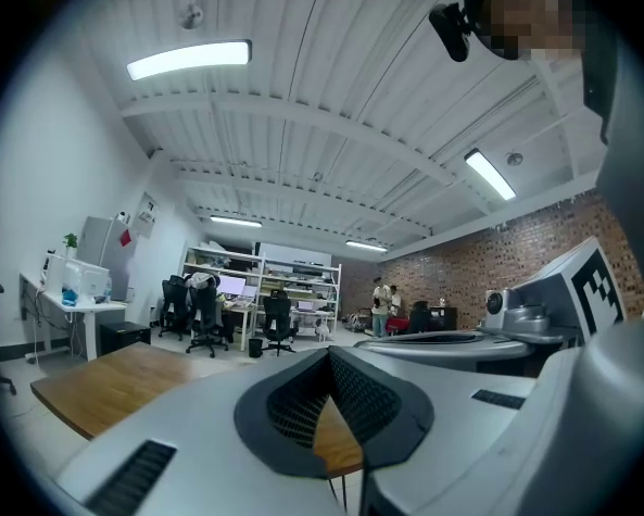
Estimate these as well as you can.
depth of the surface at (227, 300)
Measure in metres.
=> 2.94
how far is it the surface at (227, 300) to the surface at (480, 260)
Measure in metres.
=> 4.81
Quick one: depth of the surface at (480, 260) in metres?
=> 2.21
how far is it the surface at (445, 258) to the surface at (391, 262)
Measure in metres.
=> 1.78
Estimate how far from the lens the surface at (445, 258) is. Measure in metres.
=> 2.95
